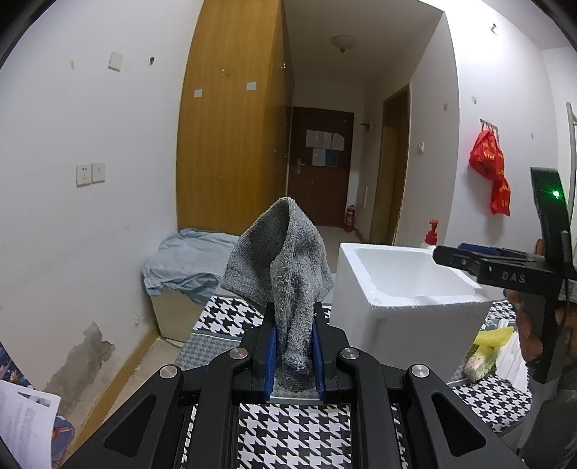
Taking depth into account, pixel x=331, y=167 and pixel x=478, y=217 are 279 cm apart.
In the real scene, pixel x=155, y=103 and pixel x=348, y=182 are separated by 335 cm, point to point.
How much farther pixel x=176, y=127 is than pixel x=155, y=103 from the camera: 30 cm.
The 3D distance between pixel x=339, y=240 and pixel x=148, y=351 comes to 285 cm.
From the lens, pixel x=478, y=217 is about 124 cm away.
